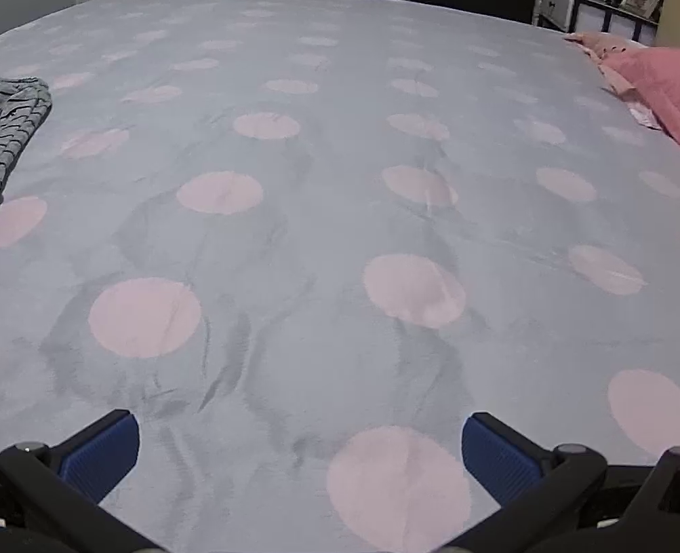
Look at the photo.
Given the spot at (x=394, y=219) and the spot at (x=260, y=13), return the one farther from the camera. The spot at (x=260, y=13)
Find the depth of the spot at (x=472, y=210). 438 millimeters
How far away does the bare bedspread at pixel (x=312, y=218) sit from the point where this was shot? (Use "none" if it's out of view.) 402 millimeters
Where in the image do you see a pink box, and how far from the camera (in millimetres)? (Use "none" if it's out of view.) none
